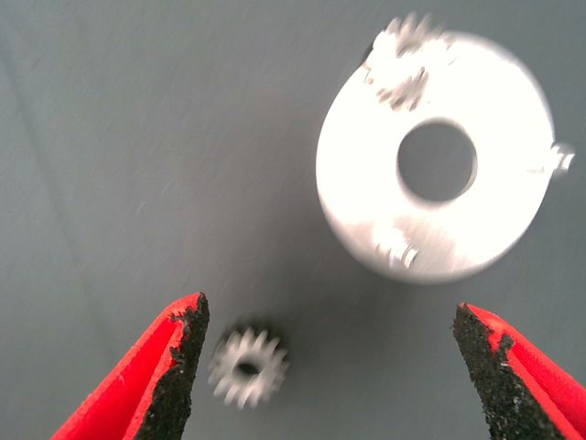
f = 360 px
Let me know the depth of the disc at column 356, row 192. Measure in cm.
Around 20.2 cm.

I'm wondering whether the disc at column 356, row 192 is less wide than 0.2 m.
Yes.

